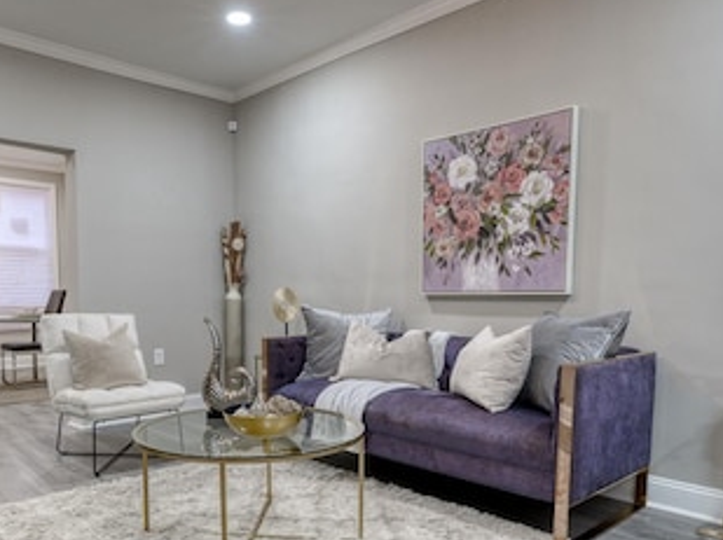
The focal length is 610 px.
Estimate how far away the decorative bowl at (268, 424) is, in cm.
224.2
